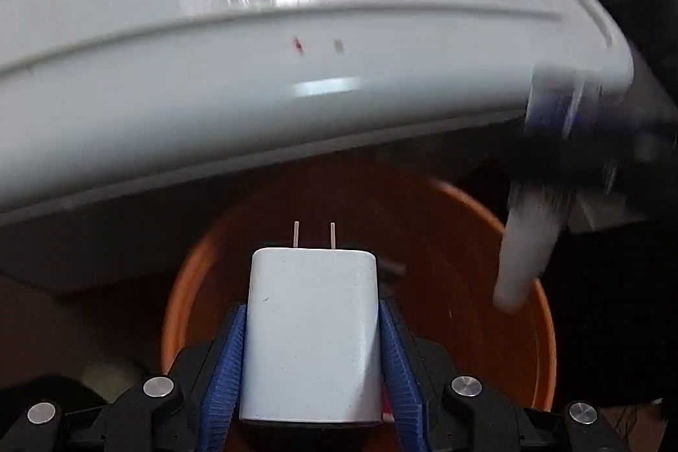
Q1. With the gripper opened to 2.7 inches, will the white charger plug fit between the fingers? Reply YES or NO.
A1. YES

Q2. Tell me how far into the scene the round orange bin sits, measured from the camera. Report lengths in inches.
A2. 11.3

